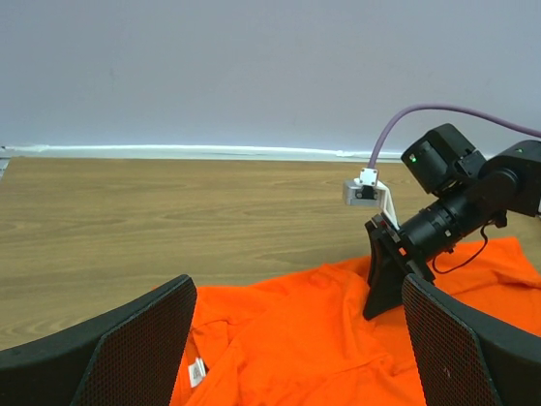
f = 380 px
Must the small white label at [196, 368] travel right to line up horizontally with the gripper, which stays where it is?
Yes.
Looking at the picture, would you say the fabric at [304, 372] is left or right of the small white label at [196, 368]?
Right.
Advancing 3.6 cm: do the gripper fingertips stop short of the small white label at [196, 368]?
Yes.
